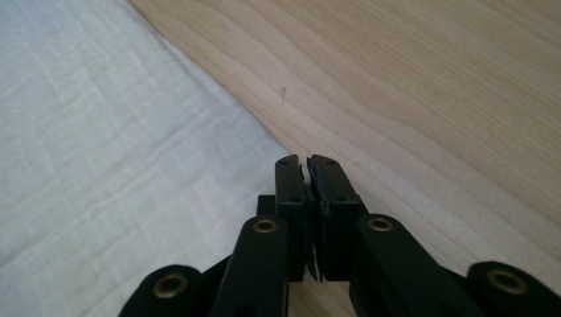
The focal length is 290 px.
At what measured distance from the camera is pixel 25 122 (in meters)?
0.146

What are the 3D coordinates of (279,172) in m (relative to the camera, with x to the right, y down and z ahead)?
(0.000, 0.004, 0.090)

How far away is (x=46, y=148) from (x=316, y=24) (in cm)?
15.1

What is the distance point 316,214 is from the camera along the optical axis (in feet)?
0.266

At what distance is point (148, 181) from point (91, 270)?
4.1cm

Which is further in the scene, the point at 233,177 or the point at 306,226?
the point at 233,177

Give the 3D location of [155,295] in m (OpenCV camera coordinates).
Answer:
(-0.023, 0.026, 0.053)

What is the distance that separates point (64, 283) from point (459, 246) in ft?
0.510

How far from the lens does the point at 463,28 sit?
0.486 ft

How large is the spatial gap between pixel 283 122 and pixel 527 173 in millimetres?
104

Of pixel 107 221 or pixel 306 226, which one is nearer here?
pixel 306 226

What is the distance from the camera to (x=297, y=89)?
5.53 inches

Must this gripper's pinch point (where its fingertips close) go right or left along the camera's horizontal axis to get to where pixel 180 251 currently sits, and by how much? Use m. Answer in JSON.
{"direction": "left", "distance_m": 0.049}

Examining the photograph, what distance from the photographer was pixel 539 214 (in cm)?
11.1

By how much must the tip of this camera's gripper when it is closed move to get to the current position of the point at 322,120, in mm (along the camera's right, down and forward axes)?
(11, -24, 21)

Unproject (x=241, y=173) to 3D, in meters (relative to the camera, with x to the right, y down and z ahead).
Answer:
(-0.017, 0.007, 0.126)

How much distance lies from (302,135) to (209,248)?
0.062 m

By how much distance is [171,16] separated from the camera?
6.57 inches

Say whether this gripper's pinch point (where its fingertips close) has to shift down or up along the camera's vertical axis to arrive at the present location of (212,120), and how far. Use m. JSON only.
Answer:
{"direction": "up", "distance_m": 0.024}

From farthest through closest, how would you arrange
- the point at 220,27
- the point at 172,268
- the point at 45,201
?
the point at 220,27
the point at 45,201
the point at 172,268

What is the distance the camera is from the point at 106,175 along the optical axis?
0.131 metres

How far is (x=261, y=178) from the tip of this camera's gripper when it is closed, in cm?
2.1

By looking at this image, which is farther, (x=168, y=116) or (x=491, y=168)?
(x=168, y=116)

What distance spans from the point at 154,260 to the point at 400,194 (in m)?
0.103

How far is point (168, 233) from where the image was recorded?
4.66 inches

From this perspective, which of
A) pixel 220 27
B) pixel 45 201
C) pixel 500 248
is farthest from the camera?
pixel 220 27

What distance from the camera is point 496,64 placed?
0.454 feet
